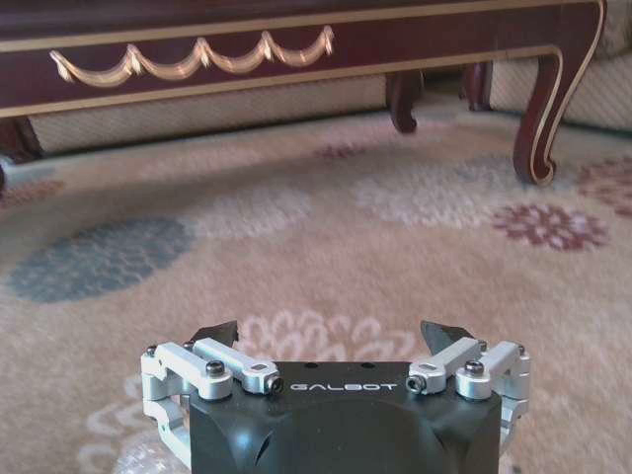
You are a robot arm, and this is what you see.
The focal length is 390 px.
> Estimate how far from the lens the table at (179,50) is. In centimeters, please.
62.5
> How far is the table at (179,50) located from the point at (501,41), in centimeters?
62.0
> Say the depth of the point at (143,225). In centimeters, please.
94.4
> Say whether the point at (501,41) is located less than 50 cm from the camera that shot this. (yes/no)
No
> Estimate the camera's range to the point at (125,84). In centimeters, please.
62.7
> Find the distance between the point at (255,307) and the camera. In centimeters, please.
60.7
